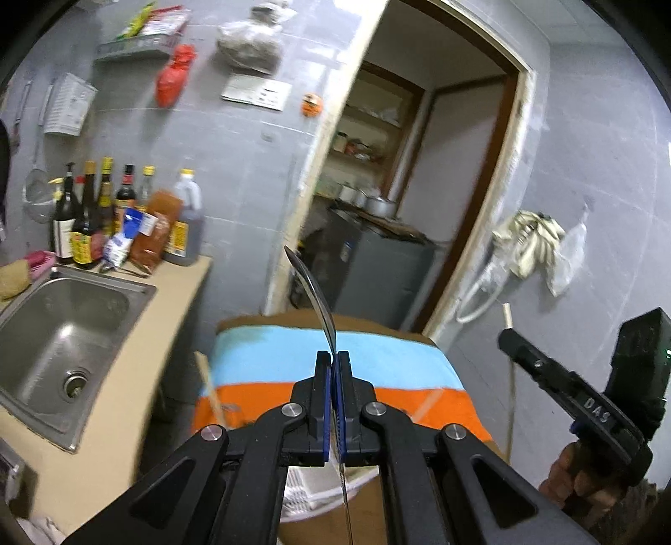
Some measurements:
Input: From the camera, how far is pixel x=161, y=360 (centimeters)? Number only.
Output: 33.9
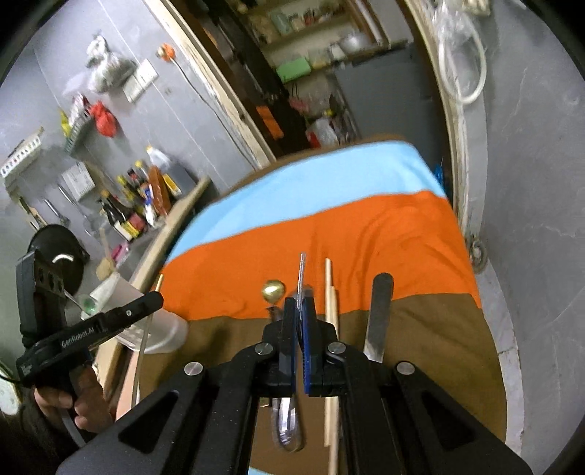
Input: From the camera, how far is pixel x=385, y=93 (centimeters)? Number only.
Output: 78.7
